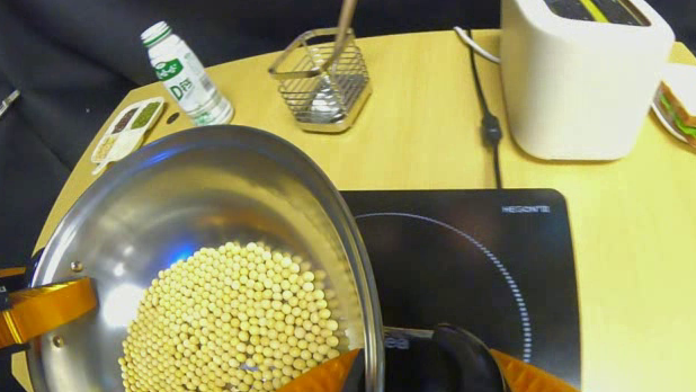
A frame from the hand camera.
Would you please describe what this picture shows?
A metal pan holding many small, round, pale yellow pieces is held over a table with a black cooktop, a wire basket, a white bottle and a white appliance.
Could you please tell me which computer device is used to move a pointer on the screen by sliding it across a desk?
A mouse
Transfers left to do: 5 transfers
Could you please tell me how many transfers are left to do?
5 transfers
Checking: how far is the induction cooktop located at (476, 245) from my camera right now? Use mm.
239 millimeters
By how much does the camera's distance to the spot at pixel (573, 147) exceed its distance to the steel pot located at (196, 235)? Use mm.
37 millimeters
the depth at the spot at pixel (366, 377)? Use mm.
105 millimeters
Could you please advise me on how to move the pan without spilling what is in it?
Hold it firmly by the handle and keep it level while moving it slowly.
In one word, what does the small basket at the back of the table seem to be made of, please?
Metal
